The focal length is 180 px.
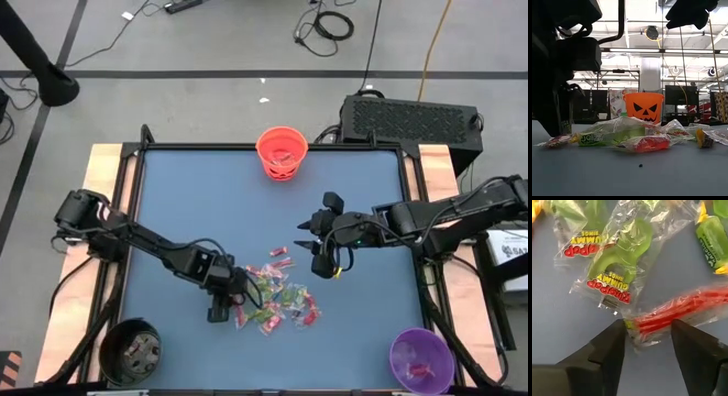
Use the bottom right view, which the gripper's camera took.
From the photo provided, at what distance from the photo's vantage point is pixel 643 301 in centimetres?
10.8

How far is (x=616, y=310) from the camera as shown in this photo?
0.10m

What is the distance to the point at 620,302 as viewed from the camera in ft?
0.34

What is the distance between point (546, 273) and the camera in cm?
9.9

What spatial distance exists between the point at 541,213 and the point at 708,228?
0.10 meters

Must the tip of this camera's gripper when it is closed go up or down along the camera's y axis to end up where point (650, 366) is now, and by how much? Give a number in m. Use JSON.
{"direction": "down", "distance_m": 0.023}

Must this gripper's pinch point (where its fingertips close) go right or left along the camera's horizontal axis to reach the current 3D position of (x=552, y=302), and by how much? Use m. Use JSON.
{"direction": "left", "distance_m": 0.055}

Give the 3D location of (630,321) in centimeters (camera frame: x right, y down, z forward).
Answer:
(0.0, 1.4, 10.5)

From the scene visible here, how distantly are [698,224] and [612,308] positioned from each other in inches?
2.92

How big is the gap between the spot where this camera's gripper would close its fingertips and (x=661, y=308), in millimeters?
16

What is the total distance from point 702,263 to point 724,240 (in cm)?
1.9

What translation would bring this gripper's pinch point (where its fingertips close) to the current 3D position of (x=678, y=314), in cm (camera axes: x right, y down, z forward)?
(1.9, -1.0, 0.1)

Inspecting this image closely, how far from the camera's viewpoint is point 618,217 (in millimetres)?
99

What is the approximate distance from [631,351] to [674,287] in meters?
0.05

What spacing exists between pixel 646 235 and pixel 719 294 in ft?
0.20

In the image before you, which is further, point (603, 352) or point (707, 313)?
point (707, 313)

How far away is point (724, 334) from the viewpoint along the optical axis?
11.7cm

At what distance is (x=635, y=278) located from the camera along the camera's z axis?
0.10 meters

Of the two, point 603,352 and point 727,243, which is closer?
point 603,352

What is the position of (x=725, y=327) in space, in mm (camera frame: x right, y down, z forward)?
(65, 20, 117)

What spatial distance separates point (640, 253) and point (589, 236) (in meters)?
0.03

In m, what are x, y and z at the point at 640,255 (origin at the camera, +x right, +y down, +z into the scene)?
(0.006, -0.025, 0.103)

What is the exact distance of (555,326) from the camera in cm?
10.0

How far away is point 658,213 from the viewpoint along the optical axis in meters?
0.10

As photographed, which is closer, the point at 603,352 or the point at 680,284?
the point at 603,352
